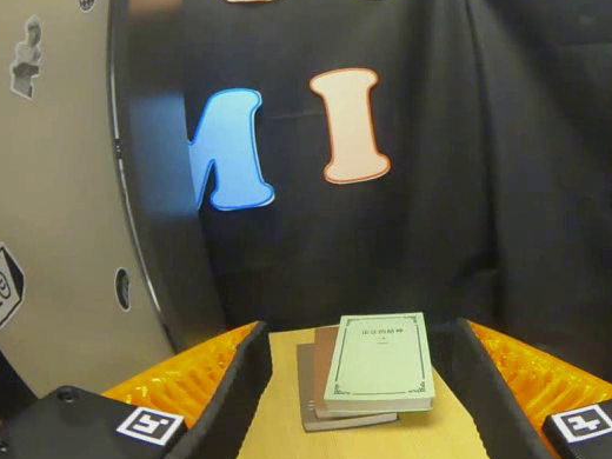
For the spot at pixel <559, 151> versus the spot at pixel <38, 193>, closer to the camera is the spot at pixel <38, 193>.
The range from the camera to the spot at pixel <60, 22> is 19 cm.
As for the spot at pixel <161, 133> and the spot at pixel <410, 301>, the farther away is the spot at pixel <410, 301>.
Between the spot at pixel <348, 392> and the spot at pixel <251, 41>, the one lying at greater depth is the spot at pixel <251, 41>.
